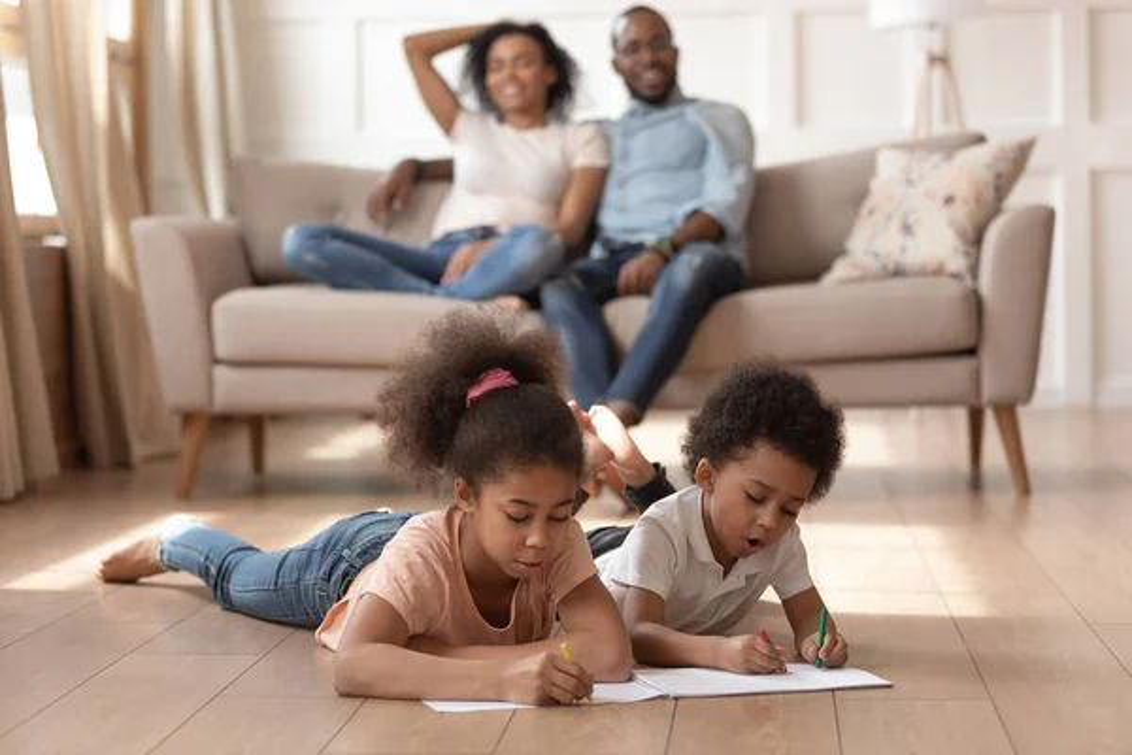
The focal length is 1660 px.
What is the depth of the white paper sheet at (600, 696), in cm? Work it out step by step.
Edge pixels: (434, 711), (657, 689)
Real span ≈ 25.0 cm
Span in the image = √((657 − 434)² + (711 − 689)²) = 224 px
Depth = focal length × real span / span in the image = 1660 × 25.0 / 224 = 185.3 cm
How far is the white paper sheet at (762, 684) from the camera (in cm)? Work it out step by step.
Edge pixels: (644, 684), (877, 675)
Real span ≈ 27.2 cm
Span in the image = √((877 − 644)² + (684 − 675)²) = 233 px
Depth = focal length × real span / span in the image = 1660 × 27.2 / 233 = 193.8 cm
